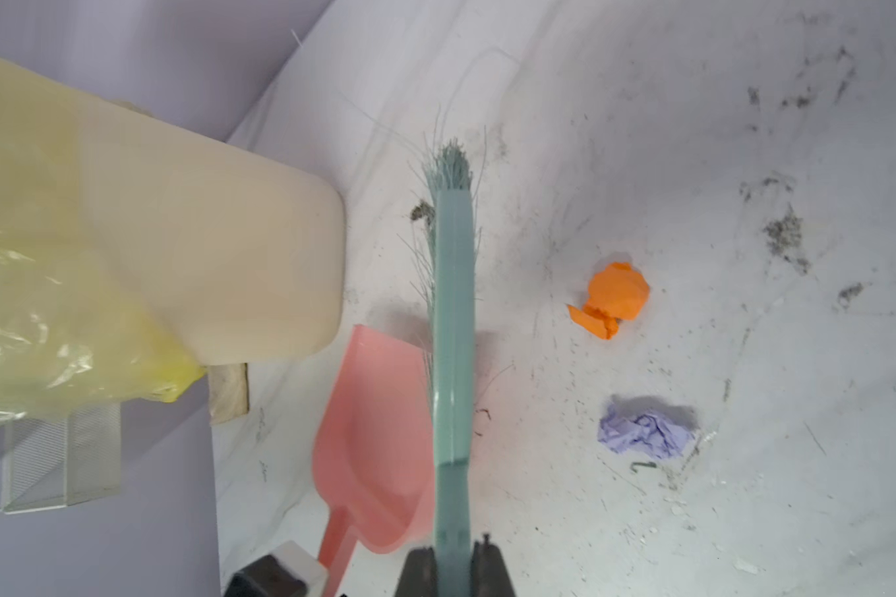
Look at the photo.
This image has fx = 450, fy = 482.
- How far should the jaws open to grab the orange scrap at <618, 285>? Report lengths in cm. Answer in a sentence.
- The estimated width of the orange scrap at <618, 285> is 4.2 cm.
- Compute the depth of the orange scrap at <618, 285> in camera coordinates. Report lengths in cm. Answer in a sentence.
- In this image, the depth of the orange scrap at <618, 285> is roughly 25.4 cm.
